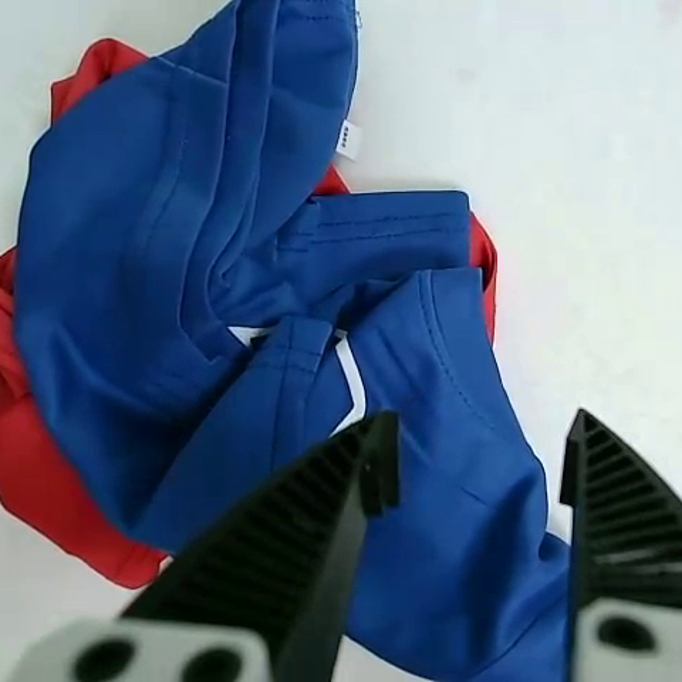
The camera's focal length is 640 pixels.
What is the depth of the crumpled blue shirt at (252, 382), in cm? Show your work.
True span ≈ 14.0 cm
Opposite edges: (55, 440), (482, 316)
Apparent span = √((482 - 55)² + (440 - 316)²) = 445 px
Distance = focal length · true span / apparent span = 640 · 14.0 / 445 = 20.1 cm
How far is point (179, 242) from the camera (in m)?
0.193
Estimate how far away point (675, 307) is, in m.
0.238
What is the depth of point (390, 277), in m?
0.239
